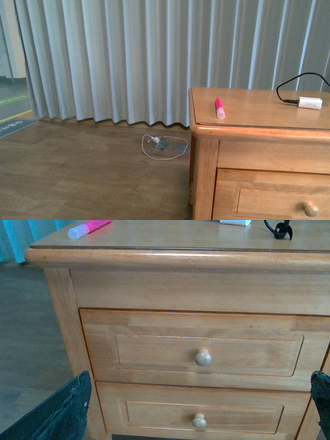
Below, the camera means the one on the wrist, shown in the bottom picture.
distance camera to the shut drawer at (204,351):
40.5 centimeters
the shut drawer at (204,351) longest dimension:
36.2 centimeters
